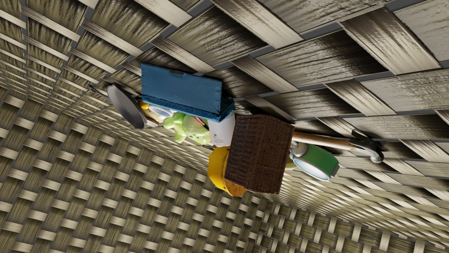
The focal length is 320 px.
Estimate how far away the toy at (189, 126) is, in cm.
107.0
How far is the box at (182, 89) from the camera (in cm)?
80.0
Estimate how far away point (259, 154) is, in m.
0.777
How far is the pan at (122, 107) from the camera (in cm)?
118.3
